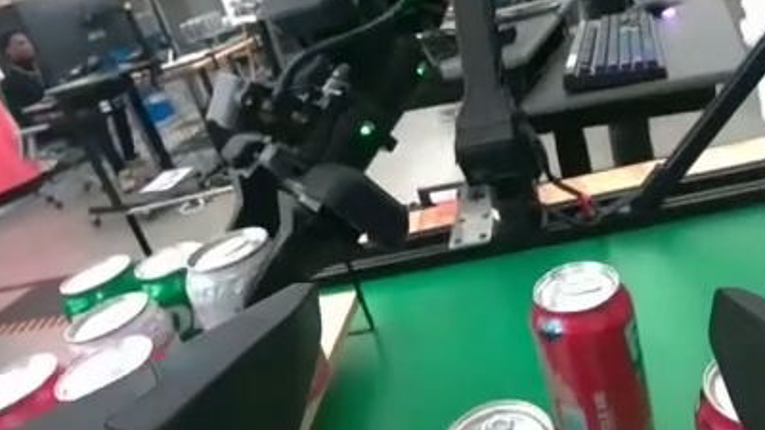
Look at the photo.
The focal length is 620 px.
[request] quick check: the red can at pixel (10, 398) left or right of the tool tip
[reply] left
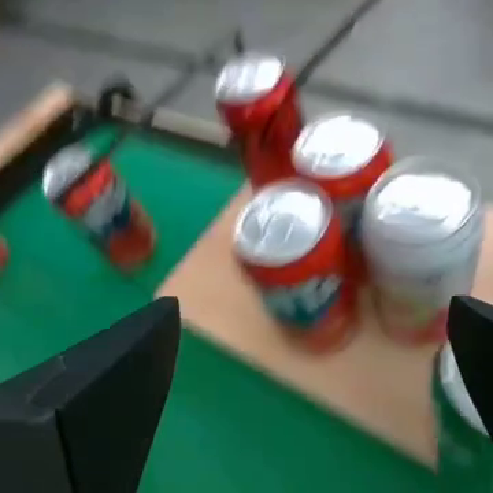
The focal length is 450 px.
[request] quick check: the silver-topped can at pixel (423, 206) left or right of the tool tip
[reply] right
